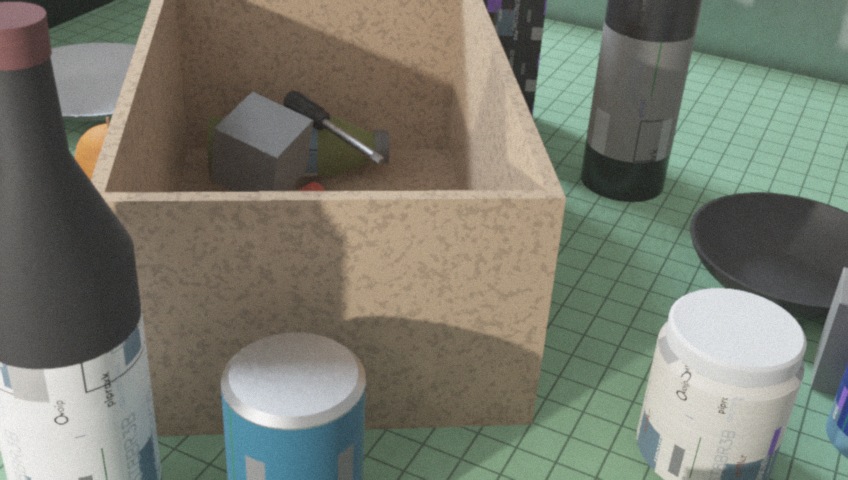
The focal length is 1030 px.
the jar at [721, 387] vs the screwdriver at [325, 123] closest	jar
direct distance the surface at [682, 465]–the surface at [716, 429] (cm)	3.7
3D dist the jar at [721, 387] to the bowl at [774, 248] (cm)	31.2
